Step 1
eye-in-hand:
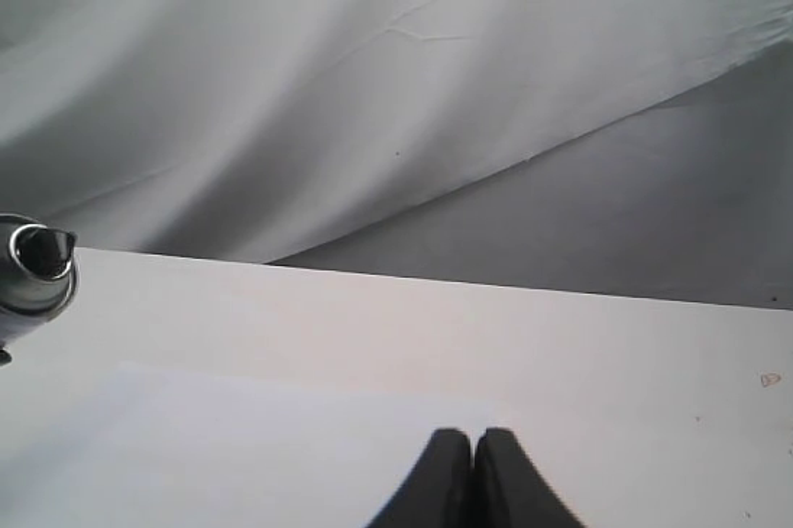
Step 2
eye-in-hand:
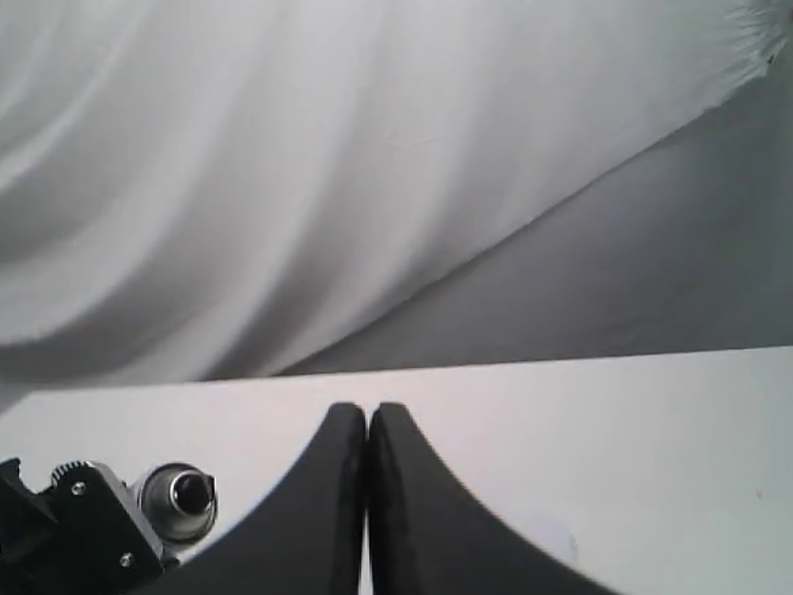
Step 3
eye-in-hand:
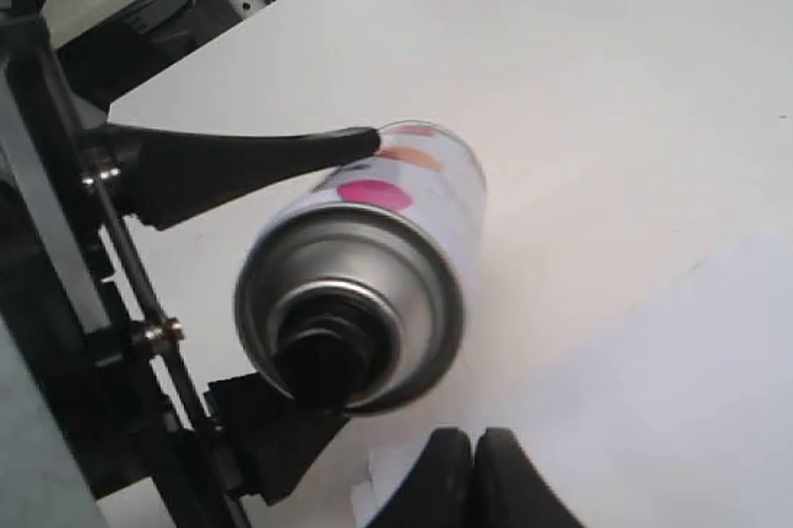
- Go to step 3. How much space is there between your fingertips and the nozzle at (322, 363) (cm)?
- 5.7 cm
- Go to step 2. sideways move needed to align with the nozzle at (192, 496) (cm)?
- 10.8 cm left
